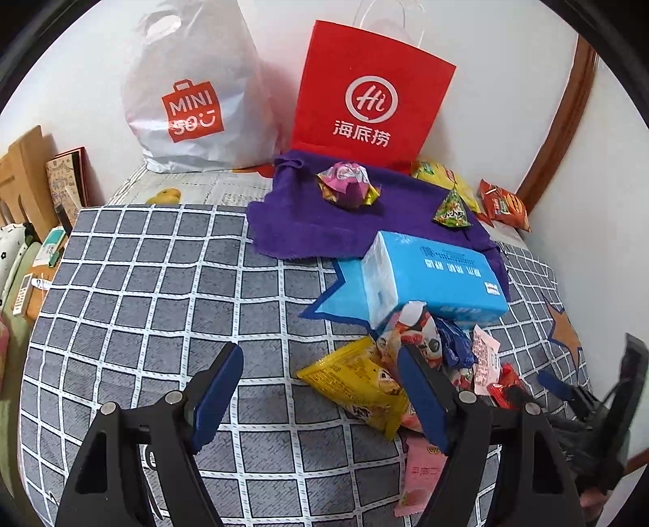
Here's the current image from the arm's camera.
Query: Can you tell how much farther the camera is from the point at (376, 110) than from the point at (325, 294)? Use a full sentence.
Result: From the camera, the point at (376, 110) is more distant than the point at (325, 294) by 3.0 inches.
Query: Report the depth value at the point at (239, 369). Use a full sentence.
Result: The range from the camera to the point at (239, 369) is 4.0 inches.
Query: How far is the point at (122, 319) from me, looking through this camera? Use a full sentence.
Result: From where the picture was taken, the point at (122, 319) is about 7.0 inches away.
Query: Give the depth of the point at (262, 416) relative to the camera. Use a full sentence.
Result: Measured from the camera, the point at (262, 416) is 6.3 inches away.
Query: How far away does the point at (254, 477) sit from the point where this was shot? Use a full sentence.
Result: From the look of it, the point at (254, 477) is 5.2 inches from the camera.
